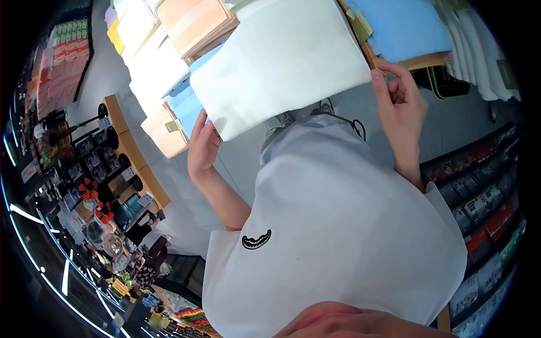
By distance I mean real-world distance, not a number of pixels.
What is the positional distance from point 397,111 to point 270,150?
443mm

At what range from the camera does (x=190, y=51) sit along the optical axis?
0.922 feet

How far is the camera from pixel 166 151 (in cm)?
58.8

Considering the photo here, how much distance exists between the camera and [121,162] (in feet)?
5.84

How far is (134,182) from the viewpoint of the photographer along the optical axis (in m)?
2.17

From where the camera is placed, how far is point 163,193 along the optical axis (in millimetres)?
2270

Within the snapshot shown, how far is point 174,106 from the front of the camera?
0.47 metres

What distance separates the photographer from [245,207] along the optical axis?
1.558ft

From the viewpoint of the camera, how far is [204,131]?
312 mm

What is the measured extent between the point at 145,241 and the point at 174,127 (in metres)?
3.18

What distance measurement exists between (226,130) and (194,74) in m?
0.15

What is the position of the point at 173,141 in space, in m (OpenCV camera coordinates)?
(-0.336, -0.125, 0.555)

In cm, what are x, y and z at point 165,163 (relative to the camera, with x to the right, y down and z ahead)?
(-133.6, -15.9, 200.3)

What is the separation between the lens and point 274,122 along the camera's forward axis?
4.596 feet

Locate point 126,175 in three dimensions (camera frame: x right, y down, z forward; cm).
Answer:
(-186.1, -0.4, 174.8)
